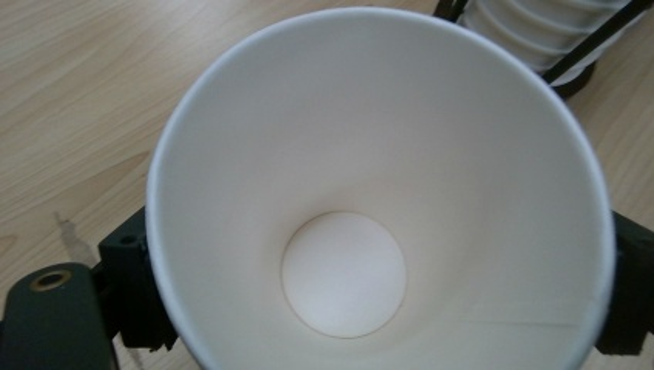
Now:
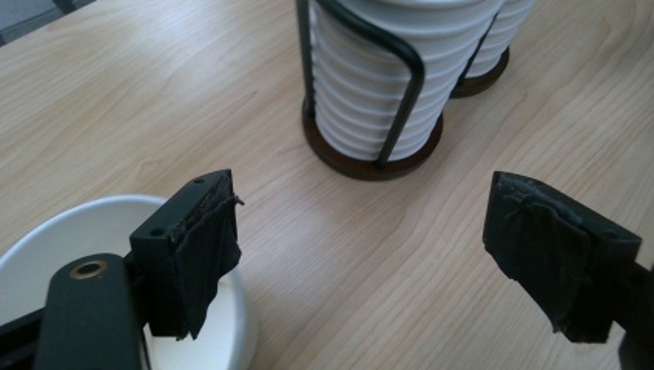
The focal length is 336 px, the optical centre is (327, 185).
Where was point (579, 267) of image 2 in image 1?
on the gripper
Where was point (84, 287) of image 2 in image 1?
on the gripper
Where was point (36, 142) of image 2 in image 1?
[115, 41]
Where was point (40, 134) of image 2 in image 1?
[119, 33]
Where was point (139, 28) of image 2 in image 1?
out of view
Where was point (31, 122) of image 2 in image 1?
[107, 18]
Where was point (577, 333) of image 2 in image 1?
on the gripper
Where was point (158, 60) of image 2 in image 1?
out of view
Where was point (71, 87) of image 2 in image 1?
out of view
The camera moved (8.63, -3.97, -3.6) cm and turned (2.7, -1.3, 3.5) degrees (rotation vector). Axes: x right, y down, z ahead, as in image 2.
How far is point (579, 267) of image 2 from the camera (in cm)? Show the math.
Match in image 1: it moves with the camera, so can't triangulate
Estimated depth ≈ 6.7 cm
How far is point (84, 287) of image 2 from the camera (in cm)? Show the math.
Match in image 1: it moves with the camera, so can't triangulate
Estimated depth ≈ 5.9 cm
